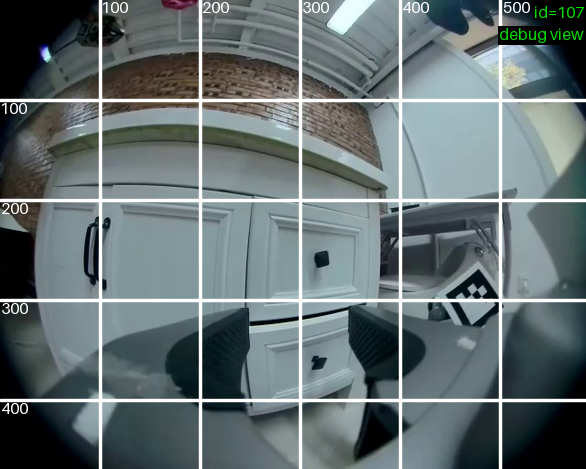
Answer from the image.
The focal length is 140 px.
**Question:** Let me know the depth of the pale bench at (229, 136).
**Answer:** 203 mm.

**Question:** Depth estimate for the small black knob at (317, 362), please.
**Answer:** 228 mm.

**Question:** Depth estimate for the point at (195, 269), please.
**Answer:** 190 mm.

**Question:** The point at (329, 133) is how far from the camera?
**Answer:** 942 mm.

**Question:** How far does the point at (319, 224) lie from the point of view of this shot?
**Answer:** 279 mm.

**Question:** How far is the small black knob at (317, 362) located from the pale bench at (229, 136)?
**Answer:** 475 mm.

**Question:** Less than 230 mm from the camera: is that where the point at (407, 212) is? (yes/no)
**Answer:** No.

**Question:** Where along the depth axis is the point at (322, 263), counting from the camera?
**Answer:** 261 mm.

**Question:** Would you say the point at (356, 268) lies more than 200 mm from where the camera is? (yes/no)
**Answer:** Yes.

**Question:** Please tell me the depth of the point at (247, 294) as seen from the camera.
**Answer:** 216 mm.

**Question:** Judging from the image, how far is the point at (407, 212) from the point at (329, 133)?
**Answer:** 887 mm.

